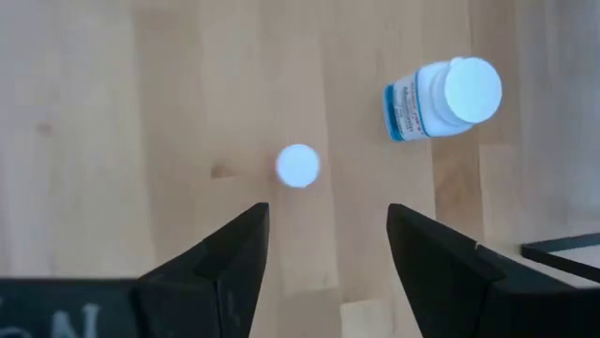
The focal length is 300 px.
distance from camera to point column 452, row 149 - 26.8 cm
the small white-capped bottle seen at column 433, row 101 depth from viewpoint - 18.7 cm
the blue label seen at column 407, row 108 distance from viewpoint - 21.6 cm
